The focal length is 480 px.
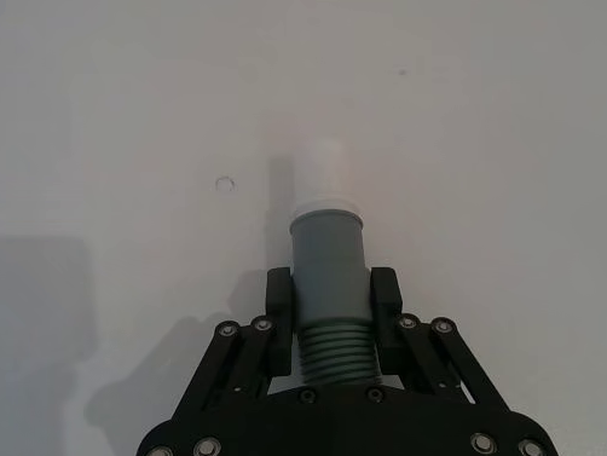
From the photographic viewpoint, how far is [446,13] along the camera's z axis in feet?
0.740

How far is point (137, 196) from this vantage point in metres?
0.192

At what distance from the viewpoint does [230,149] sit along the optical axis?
0.201 m

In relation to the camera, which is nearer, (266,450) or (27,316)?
(266,450)

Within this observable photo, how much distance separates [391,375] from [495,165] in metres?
0.097

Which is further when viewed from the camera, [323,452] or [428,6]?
[428,6]

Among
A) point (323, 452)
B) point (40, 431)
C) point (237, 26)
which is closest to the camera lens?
point (323, 452)

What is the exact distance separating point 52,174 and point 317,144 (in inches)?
4.30

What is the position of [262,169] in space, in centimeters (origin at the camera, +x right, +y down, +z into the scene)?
(-1.7, -2.4, 19.8)

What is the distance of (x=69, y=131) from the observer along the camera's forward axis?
20.4 centimetres

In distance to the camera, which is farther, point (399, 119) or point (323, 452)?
point (399, 119)

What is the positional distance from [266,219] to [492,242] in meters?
0.088

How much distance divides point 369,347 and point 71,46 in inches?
7.49

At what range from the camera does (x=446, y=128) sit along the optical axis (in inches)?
7.88

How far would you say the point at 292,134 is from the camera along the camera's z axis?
203 millimetres

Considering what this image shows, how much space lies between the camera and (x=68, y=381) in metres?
0.165

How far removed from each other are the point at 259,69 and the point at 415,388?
0.151 metres

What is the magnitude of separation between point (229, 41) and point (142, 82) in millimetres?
44

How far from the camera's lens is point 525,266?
176mm

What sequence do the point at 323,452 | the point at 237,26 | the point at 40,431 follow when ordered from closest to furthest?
the point at 323,452 < the point at 40,431 < the point at 237,26

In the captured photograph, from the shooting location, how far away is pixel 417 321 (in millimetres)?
147

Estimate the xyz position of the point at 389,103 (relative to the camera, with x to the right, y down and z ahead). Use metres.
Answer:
(0.038, -0.054, 0.206)

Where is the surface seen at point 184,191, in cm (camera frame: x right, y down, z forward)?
(-4.8, -1.5, 19.4)
